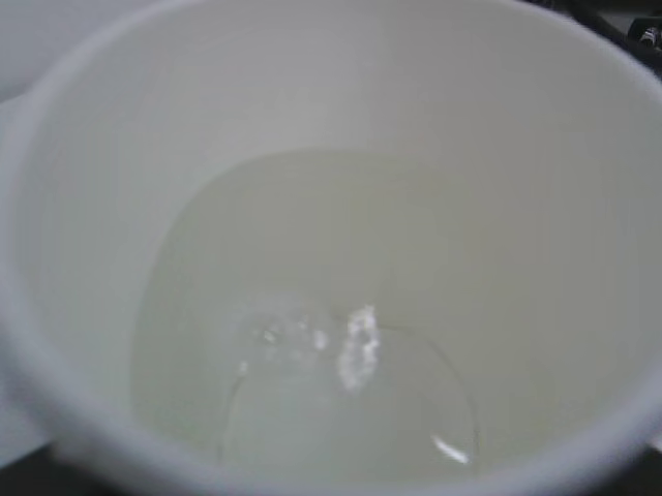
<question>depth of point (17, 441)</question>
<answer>It's roughly 19.6 cm from the lens.</answer>
